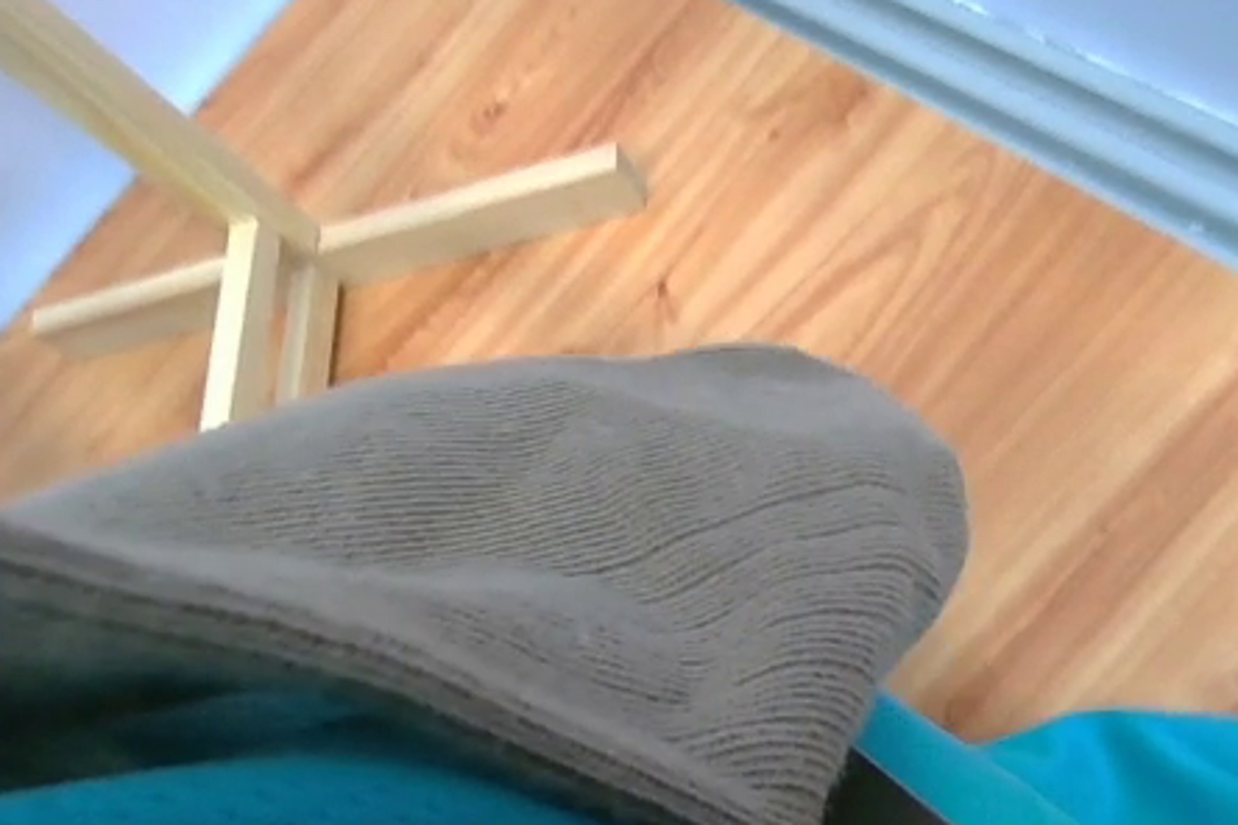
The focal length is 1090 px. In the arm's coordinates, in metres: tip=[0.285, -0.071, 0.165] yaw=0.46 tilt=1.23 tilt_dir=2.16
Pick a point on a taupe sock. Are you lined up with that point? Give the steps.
Taupe sock: at (517, 558)
Going straight down, the gripper lands at: (743, 697)
Gap right in the image ~ 0.000 m
Gap up in the image ~ 0.001 m
Image right, in the arm's axes = (cos(yaw), sin(yaw)) = (cos(0.46), sin(0.46)) = (0.896, 0.444)
Image up, in the arm's axes = (-sin(yaw), cos(yaw)) = (-0.444, 0.896)
Move = gap right * image right + gap up * image up = 0.000 * (0.896, 0.444) + 0.001 * (-0.444, 0.896) = (0.000, 0.001) m
Target = tip + move = (0.285, -0.071) + (0.000, 0.001) = (0.285, -0.070) m
Length of the move = sqrt(0.000**2 + 0.001**2) = 0.001 m
Lined up (within 0.02 m)? 0.001 < 0.02, so yes
